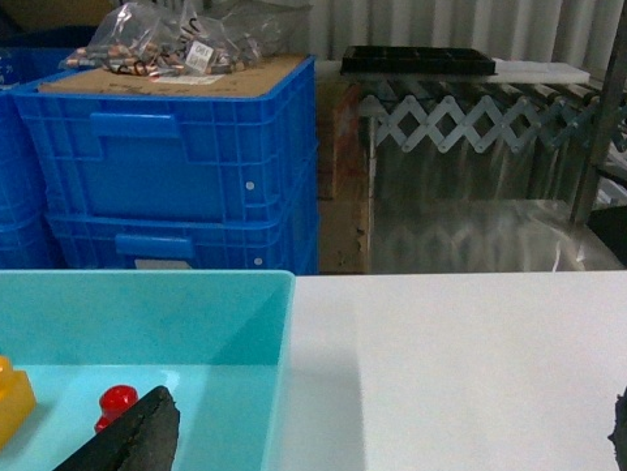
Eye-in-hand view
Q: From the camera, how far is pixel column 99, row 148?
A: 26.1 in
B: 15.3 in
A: A
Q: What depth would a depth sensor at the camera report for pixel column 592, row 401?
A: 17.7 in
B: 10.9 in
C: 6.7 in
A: A
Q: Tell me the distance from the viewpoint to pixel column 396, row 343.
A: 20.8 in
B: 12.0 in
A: A
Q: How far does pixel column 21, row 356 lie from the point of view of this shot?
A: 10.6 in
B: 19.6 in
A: B
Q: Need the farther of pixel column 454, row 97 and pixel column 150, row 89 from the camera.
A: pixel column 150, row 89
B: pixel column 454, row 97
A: B
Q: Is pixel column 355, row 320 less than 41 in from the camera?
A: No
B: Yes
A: B
